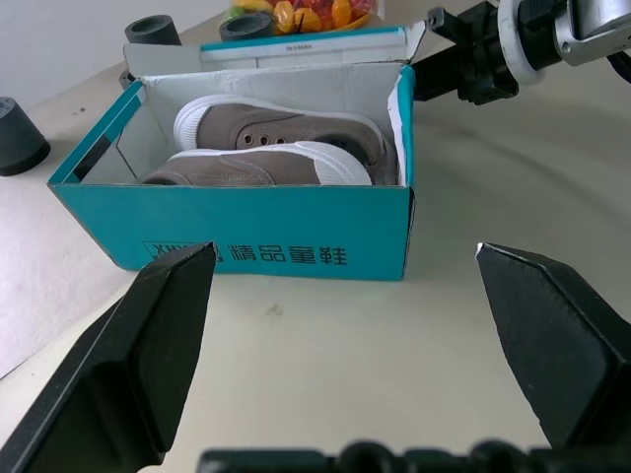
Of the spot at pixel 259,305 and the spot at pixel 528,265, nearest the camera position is the spot at pixel 528,265.
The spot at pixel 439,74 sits 11.4 in from the camera.
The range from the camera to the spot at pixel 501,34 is 9.9 in.
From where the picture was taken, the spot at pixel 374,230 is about 8.4 in away.
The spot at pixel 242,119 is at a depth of 11.0 in.
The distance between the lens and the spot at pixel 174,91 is 12.1 in.
